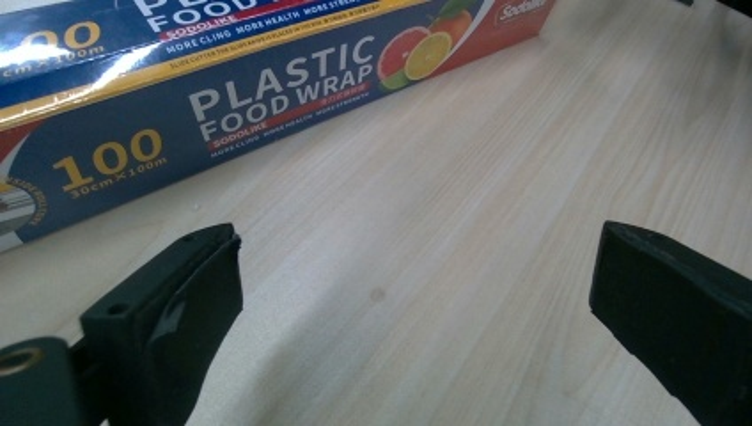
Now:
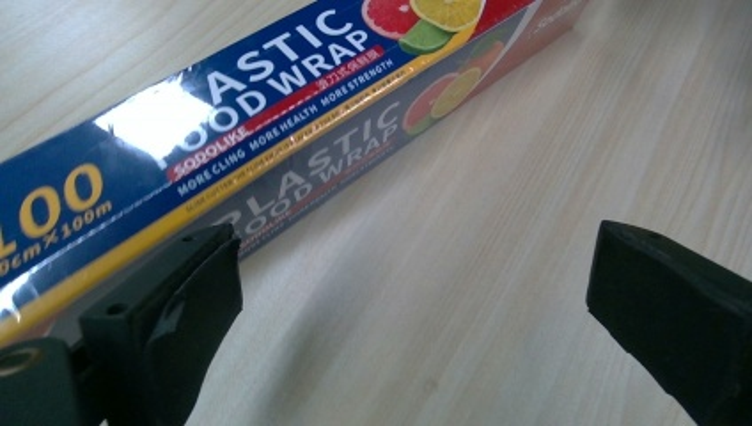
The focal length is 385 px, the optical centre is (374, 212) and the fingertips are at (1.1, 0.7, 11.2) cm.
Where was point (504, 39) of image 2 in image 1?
[472, 11]
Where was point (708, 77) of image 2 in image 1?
[655, 87]
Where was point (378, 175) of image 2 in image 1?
[352, 118]
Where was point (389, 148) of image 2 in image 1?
[364, 93]
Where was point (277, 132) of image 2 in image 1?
[262, 24]
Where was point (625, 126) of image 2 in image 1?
[580, 112]
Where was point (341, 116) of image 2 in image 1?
[319, 26]
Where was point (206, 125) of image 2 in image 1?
[201, 9]
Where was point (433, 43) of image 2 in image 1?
out of view
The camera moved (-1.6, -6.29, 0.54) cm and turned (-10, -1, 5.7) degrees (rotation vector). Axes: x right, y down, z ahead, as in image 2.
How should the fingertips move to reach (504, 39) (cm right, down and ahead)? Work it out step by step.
Match in image 1: (472, 11)
Lens distortion: small
Corrected for the turn = (472, 11) rotated by (10, 1, -5.7) degrees = (465, -96)
Parallax in y = -96 − 39 = -135 px
Pixels from centre = -96 − 212 = -308 px
Depth = (focal length × move down − pixels from centre × move ahead) / parallax = (385 × (-6.29) − (-308) × 0.54) / (-135) = (-2421.65 − (-166.32)) / (-135) = -2255.33 / (-135) = 16.7 cm
Right of the camera = (x − centre x) × depth / focal length = (504 − 374) × 16.7 / 385 = 5.6 cm
Down from the camera = (y − centre y) × depth / focal length = (39 − 212) × 16.7 / 385 = -7.5 cm
From the fingertips = (right, down, depth) − fingertips = (5.6, -7.5, 16.7) − (1.1, 0.7, 11.2) = (4.5, -8.2, 5.5) cm
Is that point where the fingertips would close? no
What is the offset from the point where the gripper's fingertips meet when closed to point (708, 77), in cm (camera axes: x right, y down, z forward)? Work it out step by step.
Match in image 1: (655, 87)
Lens distortion: small
Corrected for the turn = (655, 87) rotated by (10, 1, -5.7) degrees = (671, -26)
Parallax in y = -26 − 77 = -103 px
Pixels from centre = -26 − 212 = -238 px
Depth = (focal length × move down − pixels from centre × move ahead) / parallax = (385 × (-6.29) − (-238) × 0.54) / (-103) = (-2421.65 − (-128.52)) / (-103) = -2293.13 / (-103) = 22.3 cm
Right of the camera ≈ 19.6 cm
Down from the camera ≈ -7.9 cm
From the fingertips = (right, down, depth) − fingertips = (19.6, -7.9, 22.3) − (1.1, 0.7, 11.2) = (18.5, -8.6, 11.1) cm
Is that point where the fingertips would close? no
